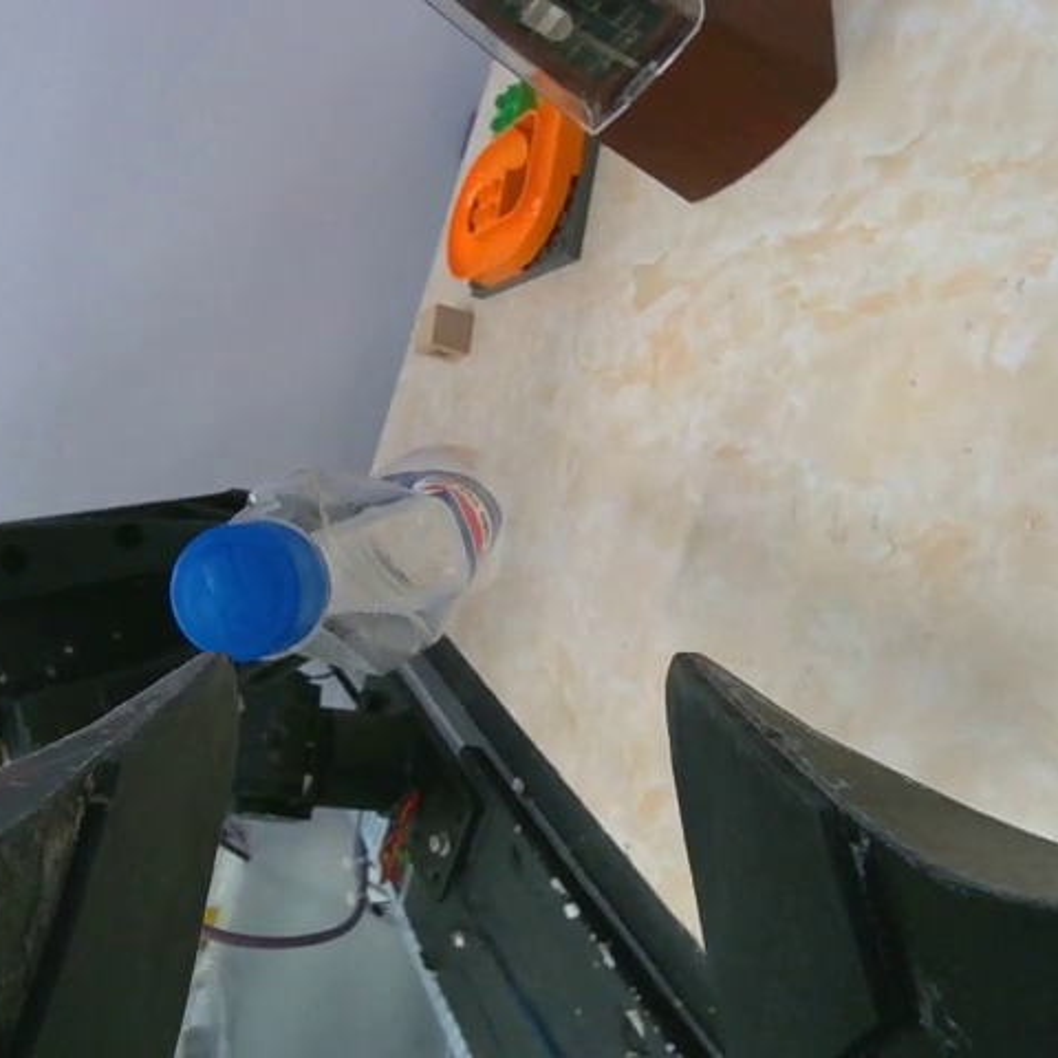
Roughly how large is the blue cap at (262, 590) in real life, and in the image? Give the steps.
Real size ≈ 3.2 cm
Endpoints: (170, 590), (327, 590)
Size in the image = 327 - 170 = 157 px
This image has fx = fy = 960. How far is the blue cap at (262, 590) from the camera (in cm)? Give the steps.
Depth = focal length × real size / size in the image = 960 × 3.2 / 157 = 19.6 cm
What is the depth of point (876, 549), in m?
0.33
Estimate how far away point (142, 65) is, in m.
0.71
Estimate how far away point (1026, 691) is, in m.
0.27
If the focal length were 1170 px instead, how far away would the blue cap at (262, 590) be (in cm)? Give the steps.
Depth = focal length × real size / size in the image = 1170 × 3.2 / 157 = 23.8 cm
